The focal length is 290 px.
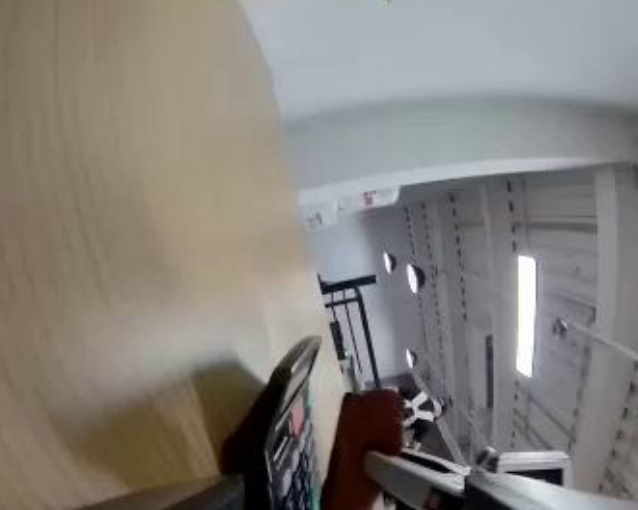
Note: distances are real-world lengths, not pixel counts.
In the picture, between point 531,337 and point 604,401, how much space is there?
0.898 metres

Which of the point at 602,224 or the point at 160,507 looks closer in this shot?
the point at 160,507

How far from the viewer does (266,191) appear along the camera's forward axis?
1.471ft

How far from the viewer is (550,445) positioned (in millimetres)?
2264

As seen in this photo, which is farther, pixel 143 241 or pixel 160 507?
pixel 143 241

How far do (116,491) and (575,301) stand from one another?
3367 millimetres

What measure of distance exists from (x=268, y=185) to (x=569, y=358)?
326.7 centimetres

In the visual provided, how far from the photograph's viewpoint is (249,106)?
0.450m

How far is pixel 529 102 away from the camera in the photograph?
3.856 feet

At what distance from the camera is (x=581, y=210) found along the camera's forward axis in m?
2.139

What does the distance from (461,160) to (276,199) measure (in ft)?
3.698

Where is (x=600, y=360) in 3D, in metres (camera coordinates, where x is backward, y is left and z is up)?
(-1.608, -2.251, -0.707)

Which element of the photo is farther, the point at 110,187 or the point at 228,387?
the point at 228,387

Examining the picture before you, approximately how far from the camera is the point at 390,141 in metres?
1.290

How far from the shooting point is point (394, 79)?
0.915m

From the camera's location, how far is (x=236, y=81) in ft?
1.306

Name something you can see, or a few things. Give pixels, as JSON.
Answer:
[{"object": "calculator", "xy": [288, 472]}]

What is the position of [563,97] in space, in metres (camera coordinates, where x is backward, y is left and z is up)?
(-1.069, -1.075, 0.815)
